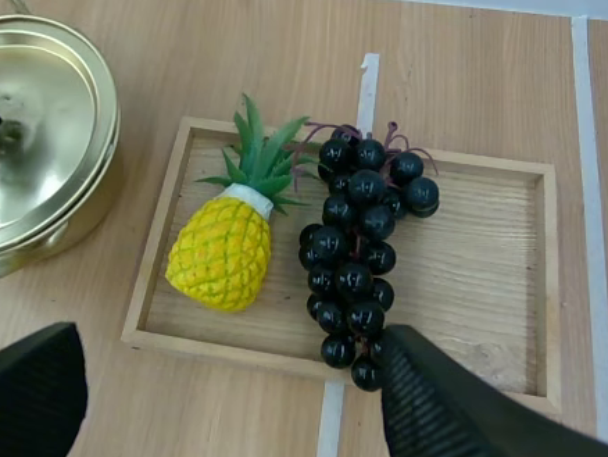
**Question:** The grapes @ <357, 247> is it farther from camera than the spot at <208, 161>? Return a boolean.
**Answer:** false

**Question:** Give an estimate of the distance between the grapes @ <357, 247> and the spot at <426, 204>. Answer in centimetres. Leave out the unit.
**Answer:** 5.0

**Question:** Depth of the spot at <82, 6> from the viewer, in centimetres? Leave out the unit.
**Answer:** 44.5

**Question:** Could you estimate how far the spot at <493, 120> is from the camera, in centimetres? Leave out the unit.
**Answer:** 40.2

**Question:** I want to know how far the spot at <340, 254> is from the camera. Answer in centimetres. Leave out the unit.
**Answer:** 31.1

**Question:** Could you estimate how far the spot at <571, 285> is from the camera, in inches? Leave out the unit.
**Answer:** 14.1

